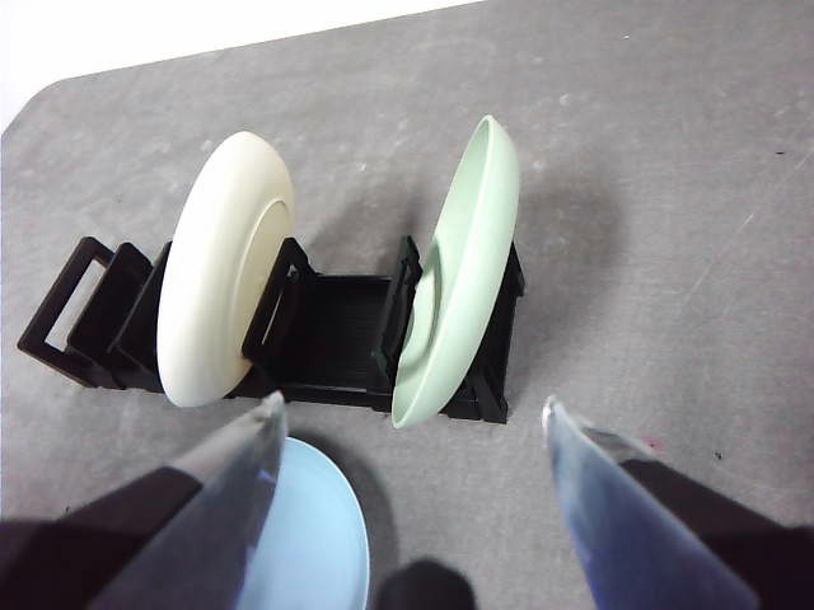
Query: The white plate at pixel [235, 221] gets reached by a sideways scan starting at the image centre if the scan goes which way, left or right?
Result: left
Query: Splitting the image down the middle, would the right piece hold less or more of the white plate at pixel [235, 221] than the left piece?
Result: less
